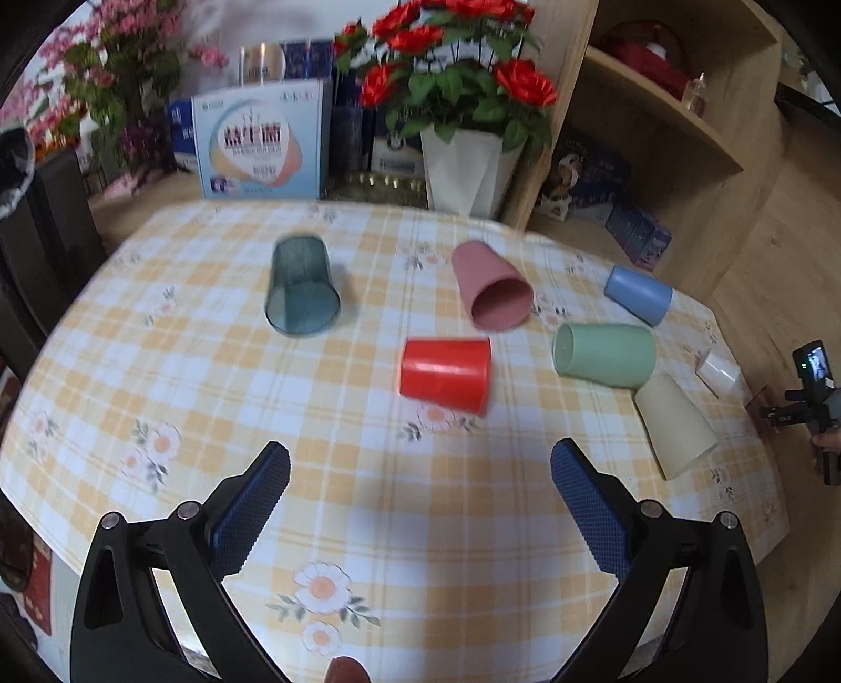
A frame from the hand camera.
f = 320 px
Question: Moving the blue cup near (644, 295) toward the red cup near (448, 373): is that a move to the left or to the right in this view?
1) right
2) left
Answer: 2

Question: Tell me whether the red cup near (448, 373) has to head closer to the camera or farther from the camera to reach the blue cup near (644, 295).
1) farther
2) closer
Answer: 1

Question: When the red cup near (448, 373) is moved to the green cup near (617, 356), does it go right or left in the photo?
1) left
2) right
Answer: 2

